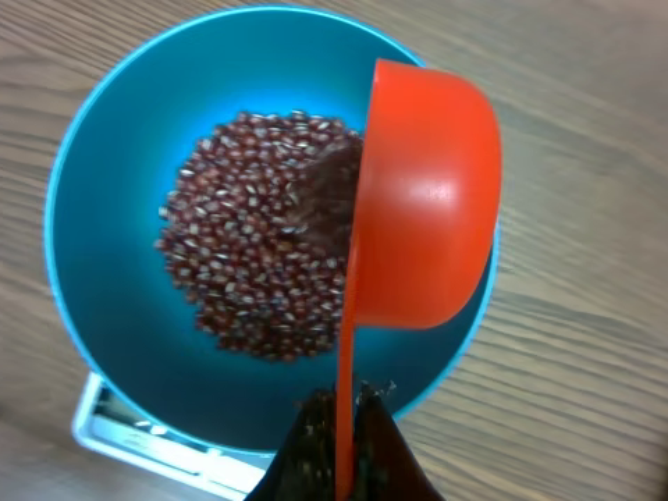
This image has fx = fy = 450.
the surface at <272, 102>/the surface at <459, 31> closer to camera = The surface at <272, 102>
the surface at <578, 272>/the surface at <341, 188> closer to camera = The surface at <341, 188>
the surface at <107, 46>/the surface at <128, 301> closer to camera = The surface at <128, 301>
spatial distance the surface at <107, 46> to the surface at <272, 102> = 0.127 m
